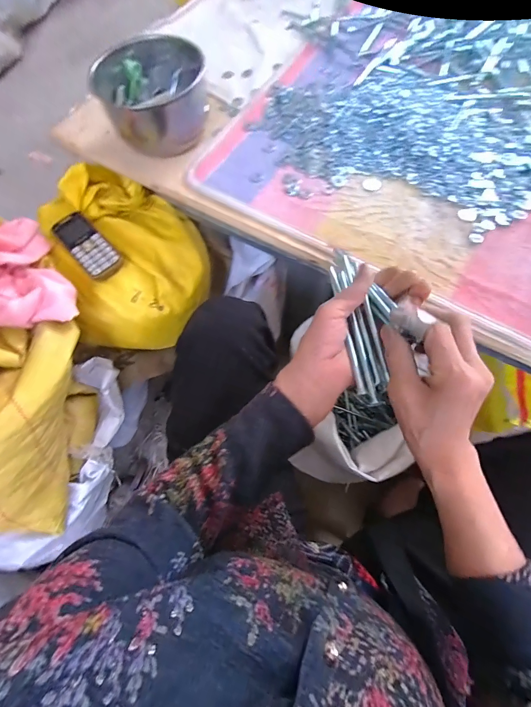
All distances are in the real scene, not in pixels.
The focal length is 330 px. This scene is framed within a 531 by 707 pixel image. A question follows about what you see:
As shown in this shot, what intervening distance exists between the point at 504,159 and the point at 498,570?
52.1 centimetres

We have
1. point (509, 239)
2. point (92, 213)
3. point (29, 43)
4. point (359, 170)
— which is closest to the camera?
point (509, 239)

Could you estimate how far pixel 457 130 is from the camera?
19.13 inches

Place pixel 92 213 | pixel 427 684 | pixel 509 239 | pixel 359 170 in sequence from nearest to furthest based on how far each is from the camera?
pixel 427 684 → pixel 509 239 → pixel 359 170 → pixel 92 213

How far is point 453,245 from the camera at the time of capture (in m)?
0.445

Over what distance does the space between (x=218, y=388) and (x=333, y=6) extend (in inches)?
31.13

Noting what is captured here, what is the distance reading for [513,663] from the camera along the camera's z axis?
9.81 inches

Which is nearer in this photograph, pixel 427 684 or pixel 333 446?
pixel 427 684

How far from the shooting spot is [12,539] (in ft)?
1.630

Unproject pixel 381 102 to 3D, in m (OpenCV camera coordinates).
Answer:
(0.177, -0.384, 0.509)

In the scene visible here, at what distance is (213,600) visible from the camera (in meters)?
0.216

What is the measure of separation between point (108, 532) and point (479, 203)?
0.593 meters

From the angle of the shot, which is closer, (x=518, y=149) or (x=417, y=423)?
(x=417, y=423)

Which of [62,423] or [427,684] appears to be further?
[62,423]

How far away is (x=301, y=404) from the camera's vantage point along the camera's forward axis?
1.056ft

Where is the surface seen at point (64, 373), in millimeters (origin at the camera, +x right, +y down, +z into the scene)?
(-276, 28, 456)

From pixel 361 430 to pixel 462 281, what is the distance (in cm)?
34.3

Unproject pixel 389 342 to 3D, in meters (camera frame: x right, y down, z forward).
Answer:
(0.109, -0.010, 0.292)

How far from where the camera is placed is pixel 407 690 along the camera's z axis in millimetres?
216

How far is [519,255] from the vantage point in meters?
0.436

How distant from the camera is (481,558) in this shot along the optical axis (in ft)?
0.872

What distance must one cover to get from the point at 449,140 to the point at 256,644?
62.8 centimetres

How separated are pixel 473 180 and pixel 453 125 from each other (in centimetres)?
8.9
